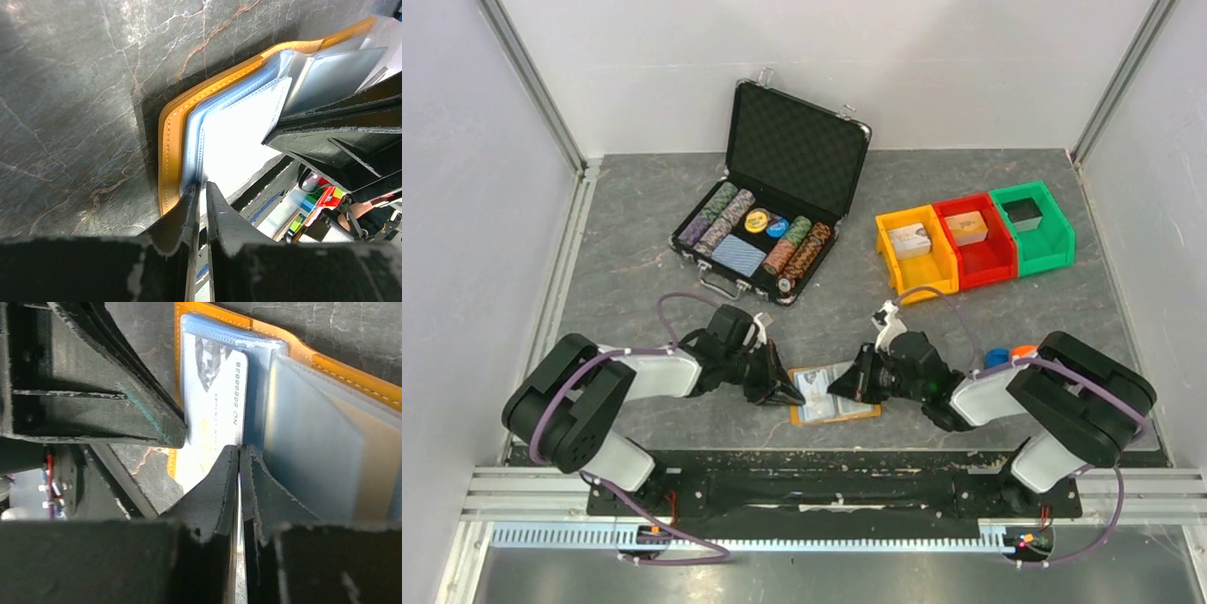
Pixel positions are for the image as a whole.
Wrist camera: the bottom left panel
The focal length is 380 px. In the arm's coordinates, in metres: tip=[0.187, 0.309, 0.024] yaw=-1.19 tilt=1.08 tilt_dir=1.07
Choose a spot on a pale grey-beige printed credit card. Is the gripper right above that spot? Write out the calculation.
Pale grey-beige printed credit card: at (215, 403)
Going straight down, the gripper lands at: (269, 446)
Error right in the picture ≈ -0.019 m
Error up in the picture ≈ 0.017 m
Picture right, in the arm's axes = (cos(yaw), sin(yaw)) = (cos(-1.19), sin(-1.19)) = (0.372, -0.928)
Picture up, in the arm's axes = (-sin(yaw), cos(yaw)) = (0.928, 0.372)
Move = error right * picture right + error up * picture up = -0.019 * (0.372, -0.928) + 0.017 * (0.928, 0.372) = (0.009, 0.024) m
New position = tip + move = (0.187, 0.309) + (0.009, 0.024) = (0.196, 0.333) m
Length of the move = sqrt(0.009^2 + 0.024^2) = 0.026 m
Lined up (within 0.02 m)? 0.026 >= 0.02, so no
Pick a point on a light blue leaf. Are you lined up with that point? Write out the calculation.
Light blue leaf: at (312, 447)
Going straight down, the gripper lands at: (269, 446)
Error right in the picture ≈ 0.031 m
Error up in the picture ≈ 0.007 m
Picture right, in the arm's axes = (cos(yaw), sin(yaw)) = (cos(-1.19), sin(-1.19)) = (0.372, -0.928)
Picture up, in the arm's axes = (-sin(yaw), cos(yaw)) = (0.928, 0.372)
Move = error right * picture right + error up * picture up = 0.031 * (0.372, -0.928) + 0.007 * (0.928, 0.372) = (0.018, -0.026) m
New position = tip + move = (0.187, 0.309) + (0.018, -0.026) = (0.205, 0.283) m
Length of the move = sqrt(0.018^2 + (-0.026)^2) = 0.032 m
Lined up (within 0.02 m)? 0.032 >= 0.02, so no
